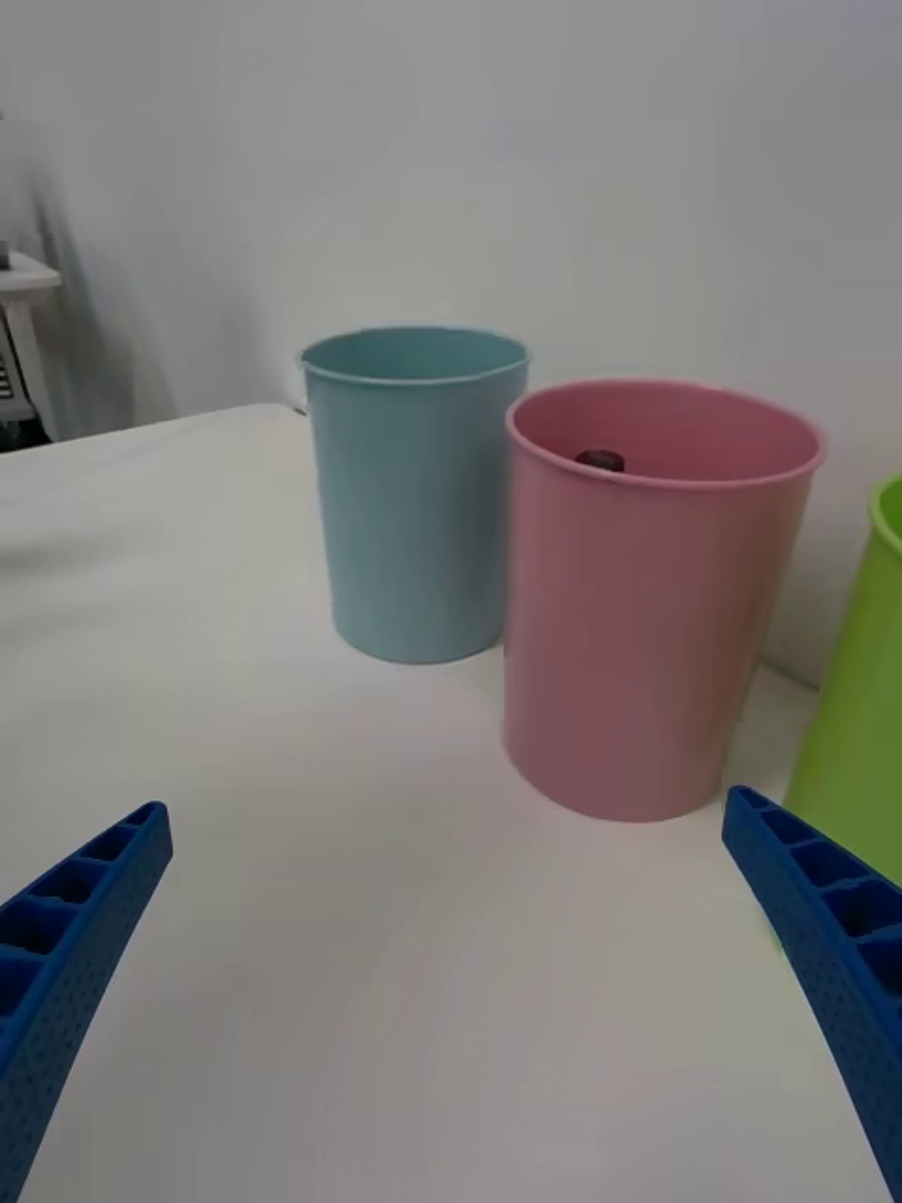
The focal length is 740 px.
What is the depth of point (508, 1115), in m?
0.308
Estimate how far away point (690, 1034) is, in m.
0.337
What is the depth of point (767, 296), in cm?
48.3
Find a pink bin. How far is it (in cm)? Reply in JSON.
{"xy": [649, 611], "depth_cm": 36.0}
